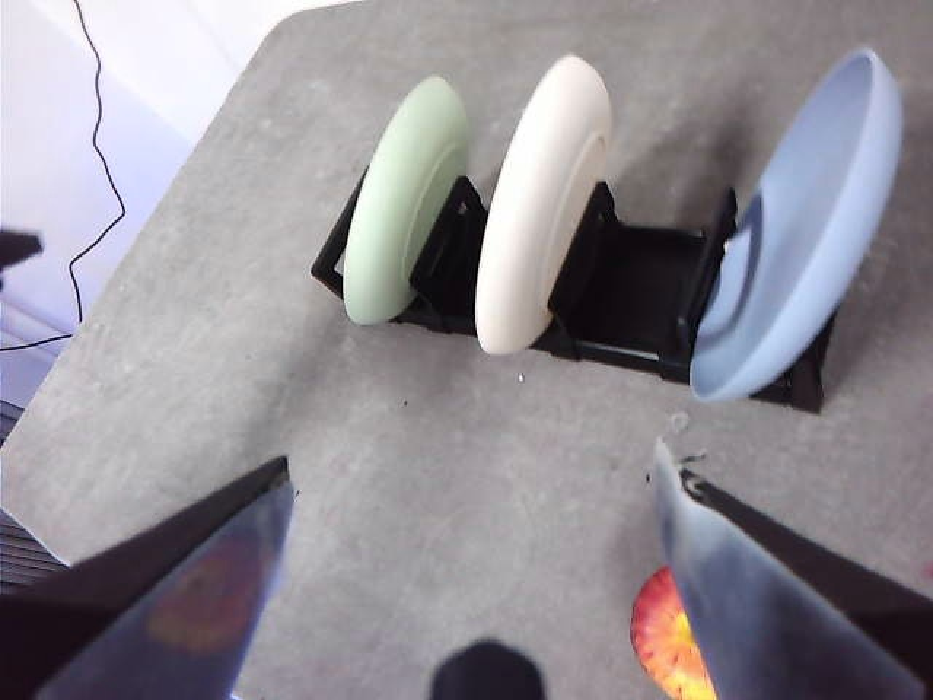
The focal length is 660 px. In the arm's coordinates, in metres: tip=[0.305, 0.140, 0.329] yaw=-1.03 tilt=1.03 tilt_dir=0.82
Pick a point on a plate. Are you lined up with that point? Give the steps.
Plate: pixel (556, 159)
Where the gripper would land if it went straight down: (687, 667)
Gap right in the picture ≈ -0.009 m
Gap up in the picture ≈ 0.235 m
Picture right, in the arm's axes = (cos(yaw), sin(yaw)) = (cos(-1.03), sin(-1.03)) = (0.515, -0.857)
Picture up, in the arm's axes = (-sin(yaw), cos(yaw)) = (0.857, 0.515)
Move = gap right · picture right + gap up · picture up = -0.009 · (0.515, -0.857) + 0.235 · (0.857, 0.515) = (0.197, 0.129) m
New position = tip + move = (0.305, 0.140) + (0.197, 0.129) = (0.502, 0.269) m
Length of the move = √(0.197² + 0.129²) = 0.235 m
Lined up (within 0.02 m)? 0.235 ≥ 0.02, so no
